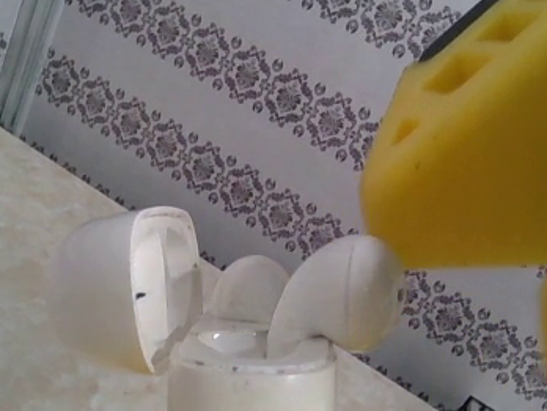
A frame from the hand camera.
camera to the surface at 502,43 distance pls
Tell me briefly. Estimated at 10.3 cm.
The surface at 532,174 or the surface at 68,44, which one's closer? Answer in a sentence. The surface at 532,174 is closest.
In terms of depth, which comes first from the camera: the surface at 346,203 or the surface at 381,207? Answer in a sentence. The surface at 381,207 sits closer.
